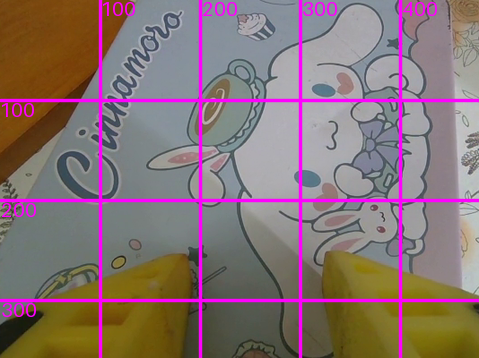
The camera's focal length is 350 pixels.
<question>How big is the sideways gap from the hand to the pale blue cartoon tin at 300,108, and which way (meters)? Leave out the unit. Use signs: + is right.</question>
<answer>0.016</answer>
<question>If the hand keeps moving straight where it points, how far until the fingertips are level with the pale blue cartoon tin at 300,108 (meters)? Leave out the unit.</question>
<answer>0.049</answer>
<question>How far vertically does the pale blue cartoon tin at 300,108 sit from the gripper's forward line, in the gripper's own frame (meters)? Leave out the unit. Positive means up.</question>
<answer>0.028</answer>
